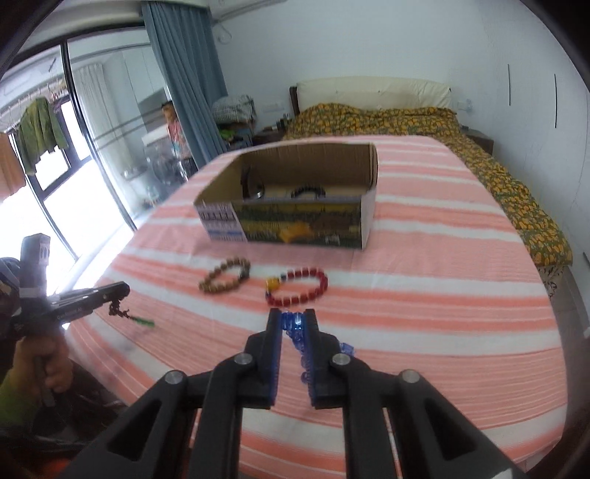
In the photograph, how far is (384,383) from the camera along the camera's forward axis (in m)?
0.07

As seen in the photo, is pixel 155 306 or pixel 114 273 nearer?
pixel 155 306

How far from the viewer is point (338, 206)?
0.27m

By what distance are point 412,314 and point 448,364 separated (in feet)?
0.24

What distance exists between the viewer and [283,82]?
2.01 meters

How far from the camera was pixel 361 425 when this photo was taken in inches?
1.95

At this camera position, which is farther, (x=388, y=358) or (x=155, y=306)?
(x=155, y=306)

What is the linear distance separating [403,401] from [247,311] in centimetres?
23.8

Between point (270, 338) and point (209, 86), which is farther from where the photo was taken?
point (209, 86)

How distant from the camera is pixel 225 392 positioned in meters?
0.06

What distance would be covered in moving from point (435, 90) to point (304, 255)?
2.50m

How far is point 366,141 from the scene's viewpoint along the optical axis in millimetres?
664

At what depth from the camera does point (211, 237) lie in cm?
40.5

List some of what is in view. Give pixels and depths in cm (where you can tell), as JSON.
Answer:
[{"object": "yellow patterned cover", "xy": [368, 114], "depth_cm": 179.1}, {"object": "green pendant", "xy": [146, 323], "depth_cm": 28.4}, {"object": "blue bead chain", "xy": [295, 323]}, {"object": "box", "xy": [295, 220], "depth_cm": 31.2}]

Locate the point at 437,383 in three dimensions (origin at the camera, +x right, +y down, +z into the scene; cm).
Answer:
(14.2, 12.4, 16.0)

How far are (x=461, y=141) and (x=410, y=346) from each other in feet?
6.66

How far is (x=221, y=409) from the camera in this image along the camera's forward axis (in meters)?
0.06

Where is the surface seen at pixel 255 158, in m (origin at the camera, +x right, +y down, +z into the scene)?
(-0.079, -0.215, 0.471)
